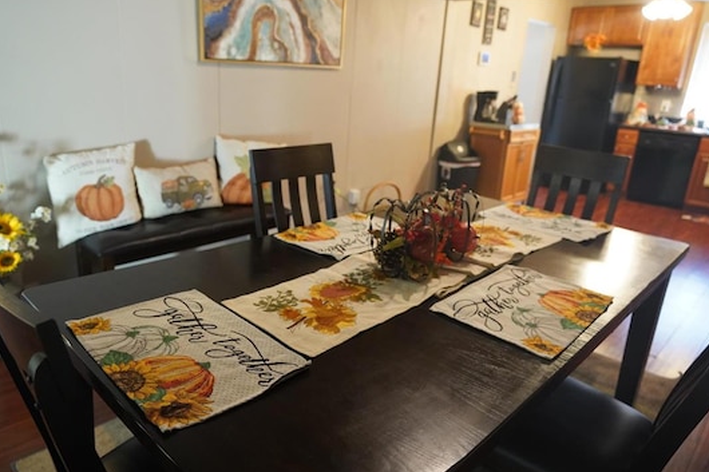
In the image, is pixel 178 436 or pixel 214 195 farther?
pixel 214 195

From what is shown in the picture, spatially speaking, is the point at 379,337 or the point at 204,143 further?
the point at 204,143

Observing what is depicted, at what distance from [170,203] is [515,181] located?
362 centimetres

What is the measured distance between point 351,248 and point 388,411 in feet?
2.62

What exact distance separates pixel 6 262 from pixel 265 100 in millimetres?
1736

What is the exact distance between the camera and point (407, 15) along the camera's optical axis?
3936mm

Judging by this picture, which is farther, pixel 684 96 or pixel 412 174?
pixel 684 96

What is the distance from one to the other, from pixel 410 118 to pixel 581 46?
3307 millimetres

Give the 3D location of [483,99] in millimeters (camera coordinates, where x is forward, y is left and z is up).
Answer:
(4987, -1260, 1337)

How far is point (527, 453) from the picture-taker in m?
1.20

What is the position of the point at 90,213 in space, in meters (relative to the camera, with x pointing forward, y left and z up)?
(2.29, 1.24, 0.11)

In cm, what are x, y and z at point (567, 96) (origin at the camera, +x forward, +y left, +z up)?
(602, -250, 163)

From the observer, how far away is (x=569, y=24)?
247 inches

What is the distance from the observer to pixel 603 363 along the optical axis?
7.95 ft

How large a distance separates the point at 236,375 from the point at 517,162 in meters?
4.56

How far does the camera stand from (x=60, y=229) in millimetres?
2257

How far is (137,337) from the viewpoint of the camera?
0.98 m

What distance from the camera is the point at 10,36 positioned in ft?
6.82

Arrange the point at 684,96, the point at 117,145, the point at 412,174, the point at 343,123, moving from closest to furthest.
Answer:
the point at 117,145, the point at 343,123, the point at 412,174, the point at 684,96

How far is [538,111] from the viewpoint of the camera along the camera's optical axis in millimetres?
6535

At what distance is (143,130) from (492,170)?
10.9 feet

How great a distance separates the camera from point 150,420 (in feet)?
2.50

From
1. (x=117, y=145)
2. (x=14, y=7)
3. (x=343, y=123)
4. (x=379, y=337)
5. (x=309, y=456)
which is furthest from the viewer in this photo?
(x=343, y=123)
